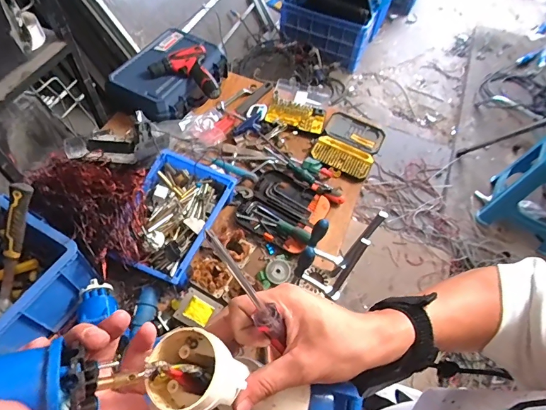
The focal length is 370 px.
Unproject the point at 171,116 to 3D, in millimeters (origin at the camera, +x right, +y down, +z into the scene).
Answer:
(-308, -269, 1113)

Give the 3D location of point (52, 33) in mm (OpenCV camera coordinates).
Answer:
(-637, -497, 1059)

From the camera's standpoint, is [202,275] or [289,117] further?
[289,117]

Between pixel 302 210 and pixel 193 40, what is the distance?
2.358ft

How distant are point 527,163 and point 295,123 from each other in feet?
6.126

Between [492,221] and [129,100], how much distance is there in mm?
2095

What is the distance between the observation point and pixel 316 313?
27.2cm

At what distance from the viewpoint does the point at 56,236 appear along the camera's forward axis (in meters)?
0.732

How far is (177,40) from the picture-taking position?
125.4 cm

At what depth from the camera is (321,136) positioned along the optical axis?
1198mm

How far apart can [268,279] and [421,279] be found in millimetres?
1167

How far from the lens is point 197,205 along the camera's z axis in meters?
0.923

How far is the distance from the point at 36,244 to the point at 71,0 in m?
1.341

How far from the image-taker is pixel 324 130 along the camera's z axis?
120.6cm

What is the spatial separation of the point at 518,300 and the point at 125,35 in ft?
6.455

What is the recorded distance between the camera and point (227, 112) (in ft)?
3.907

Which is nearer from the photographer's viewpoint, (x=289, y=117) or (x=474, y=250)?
(x=289, y=117)

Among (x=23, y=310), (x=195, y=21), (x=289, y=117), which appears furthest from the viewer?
(x=195, y=21)

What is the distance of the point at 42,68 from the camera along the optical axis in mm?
1055

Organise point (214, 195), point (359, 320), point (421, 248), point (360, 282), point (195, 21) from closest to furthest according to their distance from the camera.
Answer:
1. point (359, 320)
2. point (214, 195)
3. point (360, 282)
4. point (421, 248)
5. point (195, 21)

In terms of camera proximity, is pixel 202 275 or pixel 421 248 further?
pixel 421 248

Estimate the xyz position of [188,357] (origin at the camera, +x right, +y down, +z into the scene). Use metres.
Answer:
(-0.058, 0.105, 0.252)

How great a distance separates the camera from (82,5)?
1.675 meters
